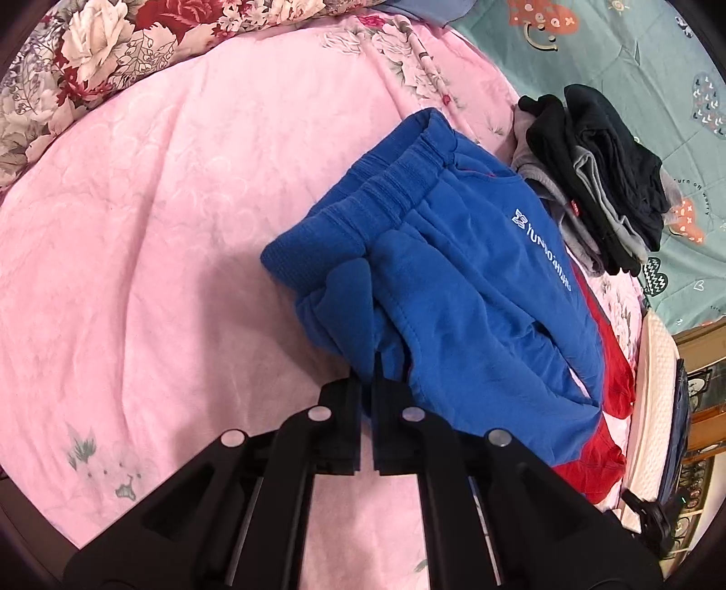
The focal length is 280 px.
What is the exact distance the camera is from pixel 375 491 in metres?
0.119

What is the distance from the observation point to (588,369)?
23.6 cm

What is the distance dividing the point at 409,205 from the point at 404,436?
13.4 cm

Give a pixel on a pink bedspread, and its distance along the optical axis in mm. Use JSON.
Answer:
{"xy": [158, 226], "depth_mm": 117}

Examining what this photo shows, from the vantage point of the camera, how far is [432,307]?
0.138 meters

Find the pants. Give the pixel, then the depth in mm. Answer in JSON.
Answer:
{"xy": [458, 253], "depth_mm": 168}

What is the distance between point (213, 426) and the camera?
0.102 m

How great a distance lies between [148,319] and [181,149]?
0.108 metres

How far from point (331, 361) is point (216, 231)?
3.66 inches

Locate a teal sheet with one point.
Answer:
[612, 46]

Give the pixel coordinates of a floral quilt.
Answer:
(90, 59)

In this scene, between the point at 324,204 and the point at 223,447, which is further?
the point at 324,204

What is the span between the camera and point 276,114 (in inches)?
6.81

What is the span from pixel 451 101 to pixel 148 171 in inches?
12.39

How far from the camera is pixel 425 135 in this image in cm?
19.3

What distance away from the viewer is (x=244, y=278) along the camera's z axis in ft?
0.440

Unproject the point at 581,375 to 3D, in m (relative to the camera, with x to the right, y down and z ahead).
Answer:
(0.247, 0.098, 0.232)

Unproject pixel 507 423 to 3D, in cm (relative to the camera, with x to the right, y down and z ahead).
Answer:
(9.3, 8.6, 14.7)

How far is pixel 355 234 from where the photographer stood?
14.7cm

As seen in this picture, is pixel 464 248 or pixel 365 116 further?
pixel 365 116

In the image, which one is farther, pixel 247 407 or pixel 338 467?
pixel 247 407
